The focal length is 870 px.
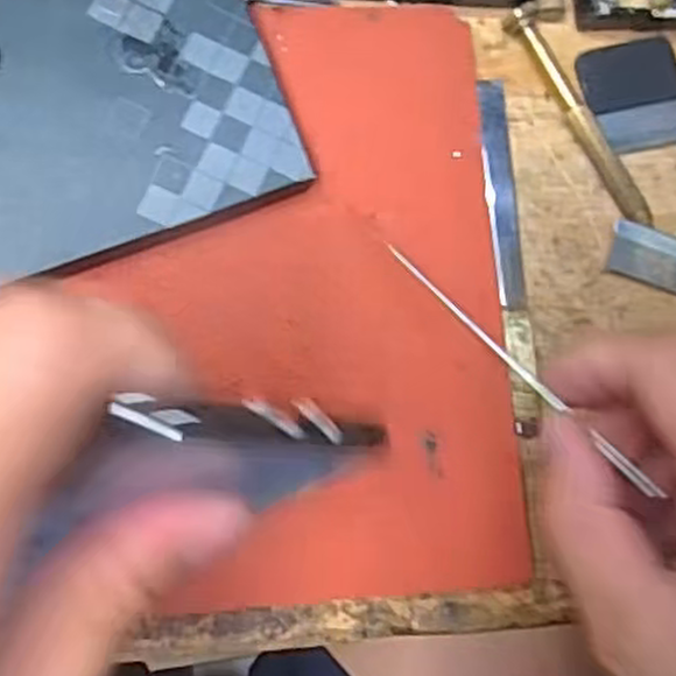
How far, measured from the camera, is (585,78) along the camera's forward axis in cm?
32.9

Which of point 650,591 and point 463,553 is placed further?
point 463,553

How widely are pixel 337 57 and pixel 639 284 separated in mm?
136

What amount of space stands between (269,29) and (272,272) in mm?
88

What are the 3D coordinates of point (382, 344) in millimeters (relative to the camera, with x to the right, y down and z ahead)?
(15, 2, 300)

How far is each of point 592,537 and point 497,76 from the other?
0.17 meters

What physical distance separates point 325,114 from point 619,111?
0.367 feet

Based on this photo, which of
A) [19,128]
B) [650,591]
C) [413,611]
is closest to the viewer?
[650,591]

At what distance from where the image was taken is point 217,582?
282 millimetres

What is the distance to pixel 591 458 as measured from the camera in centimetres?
24.0

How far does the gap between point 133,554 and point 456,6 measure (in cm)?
24.3

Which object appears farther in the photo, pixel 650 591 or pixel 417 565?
pixel 417 565

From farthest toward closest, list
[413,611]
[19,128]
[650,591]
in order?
[413,611], [19,128], [650,591]

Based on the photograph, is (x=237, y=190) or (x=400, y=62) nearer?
(x=237, y=190)

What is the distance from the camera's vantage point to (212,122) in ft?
0.92

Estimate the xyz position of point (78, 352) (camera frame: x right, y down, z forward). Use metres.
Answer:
(-0.040, 0.002, 0.131)

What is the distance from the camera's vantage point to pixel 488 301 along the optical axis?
311 mm

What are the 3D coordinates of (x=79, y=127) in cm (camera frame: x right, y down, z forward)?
(-8.4, -6.8, 27.2)

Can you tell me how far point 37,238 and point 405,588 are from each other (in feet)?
0.54

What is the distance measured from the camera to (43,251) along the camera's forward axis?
26.3 cm

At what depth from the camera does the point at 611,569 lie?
0.733 feet

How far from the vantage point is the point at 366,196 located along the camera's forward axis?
304mm

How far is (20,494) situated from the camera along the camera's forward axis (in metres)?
0.13
